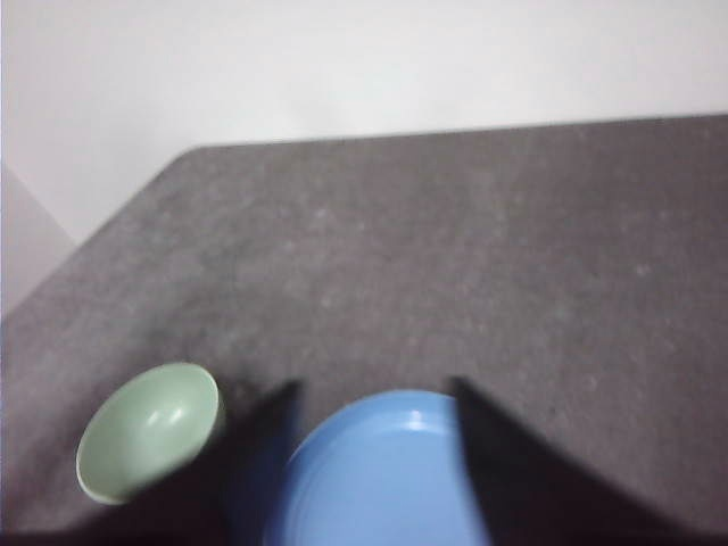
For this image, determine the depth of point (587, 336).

About 46.4 cm

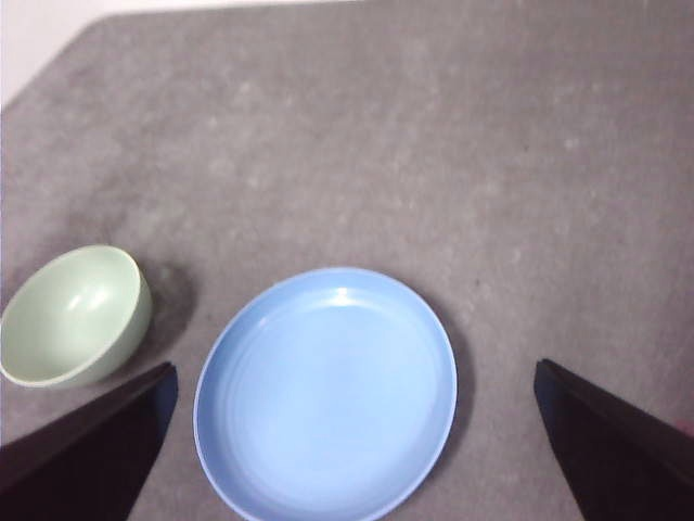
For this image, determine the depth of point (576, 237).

About 41.2 cm

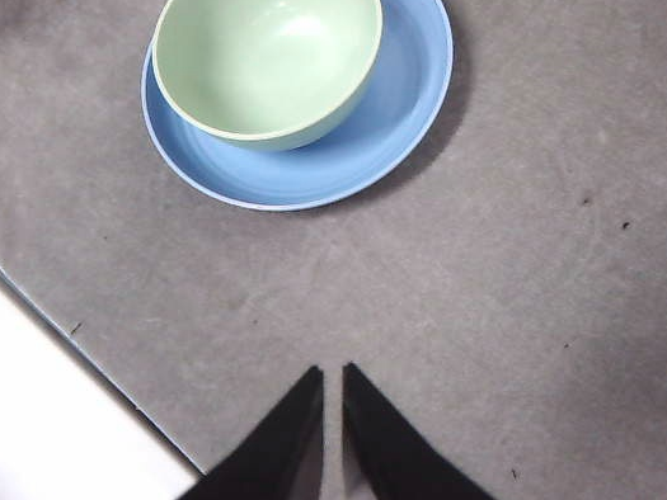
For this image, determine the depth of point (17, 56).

About 43.3 cm

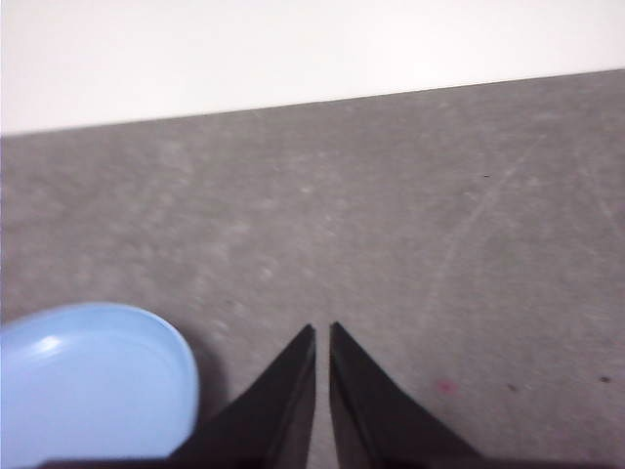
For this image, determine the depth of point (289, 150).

About 57.2 cm

